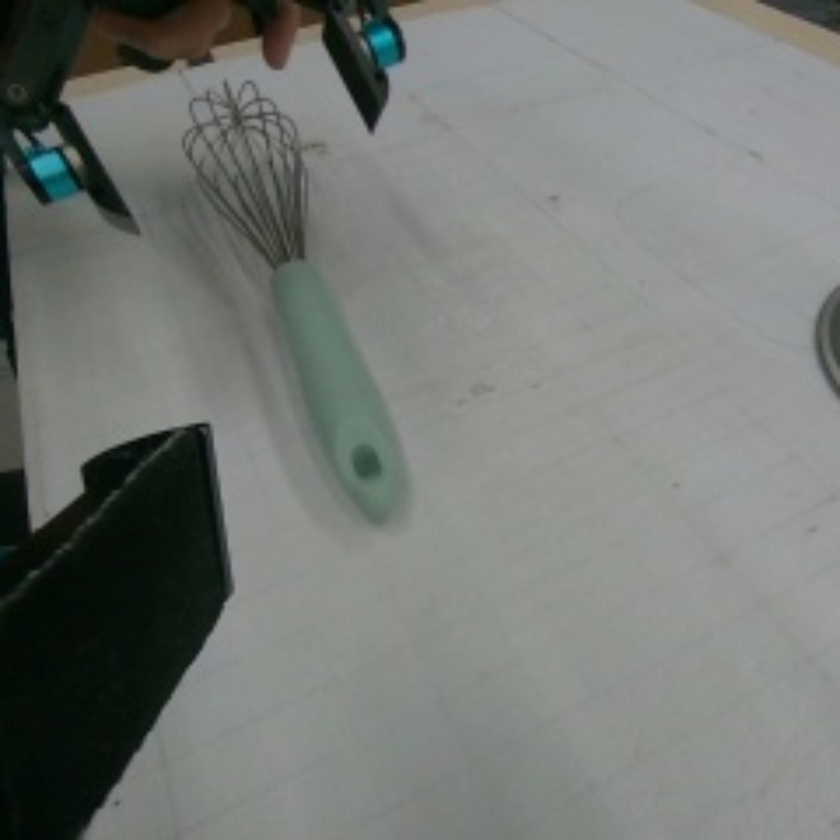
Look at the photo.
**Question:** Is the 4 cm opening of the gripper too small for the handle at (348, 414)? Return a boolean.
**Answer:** False

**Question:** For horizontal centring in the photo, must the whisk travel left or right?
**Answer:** Right

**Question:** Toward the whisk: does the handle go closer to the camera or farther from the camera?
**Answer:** Farther

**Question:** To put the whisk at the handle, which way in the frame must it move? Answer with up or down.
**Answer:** Down

